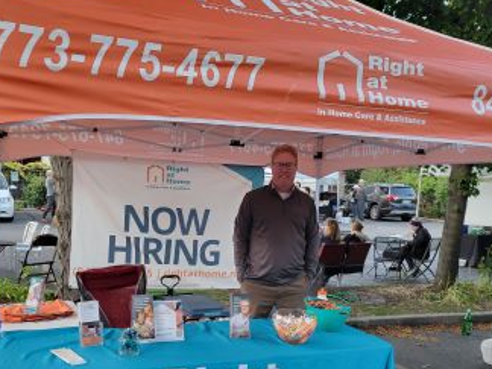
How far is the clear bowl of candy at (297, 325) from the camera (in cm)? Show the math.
Edges: (272, 325), (317, 325)
Real size ≈ 24.9 cm
Size in the image = 317 - 272 = 45 px
Focal length ≈ 540 px
Distance = focal length · real size / size in the image = 540 · 24.9 / 45 = 298.8 cm
